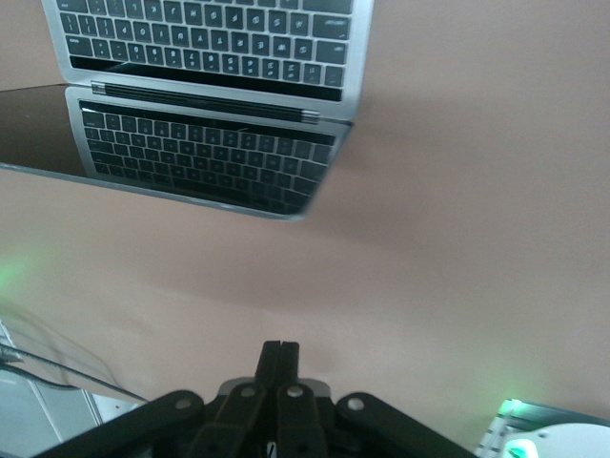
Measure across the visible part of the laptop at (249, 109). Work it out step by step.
Actual size ≈ 25.8 cm
Opposite edges: (68, 109), (355, 109)
Size in pixels = 355 - 68 = 287 px
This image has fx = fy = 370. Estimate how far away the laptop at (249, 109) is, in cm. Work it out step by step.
Distance from the camera = focal length × actual size / size in pixels = 370 × 25.8 / 287 = 33.3 cm
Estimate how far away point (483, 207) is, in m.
0.351
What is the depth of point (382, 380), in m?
0.498
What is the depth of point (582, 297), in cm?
37.6
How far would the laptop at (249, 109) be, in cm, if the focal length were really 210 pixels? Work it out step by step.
Distance from the camera = focal length × actual size / size in pixels = 210 × 25.8 / 287 = 18.9 cm
